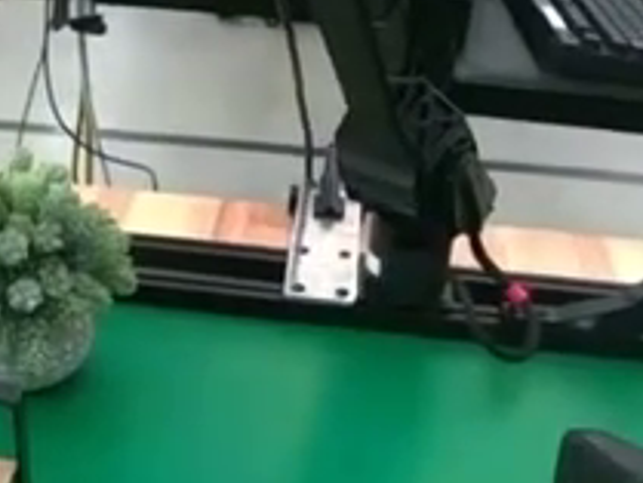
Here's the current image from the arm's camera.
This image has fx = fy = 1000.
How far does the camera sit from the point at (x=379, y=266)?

Approximately 71.8 cm

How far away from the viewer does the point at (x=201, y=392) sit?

Approximately 64.7 cm

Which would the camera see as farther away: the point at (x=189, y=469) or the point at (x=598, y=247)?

The point at (x=598, y=247)

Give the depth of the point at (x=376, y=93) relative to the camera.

Approximately 57.9 cm

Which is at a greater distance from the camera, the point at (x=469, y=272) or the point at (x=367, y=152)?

The point at (x=469, y=272)

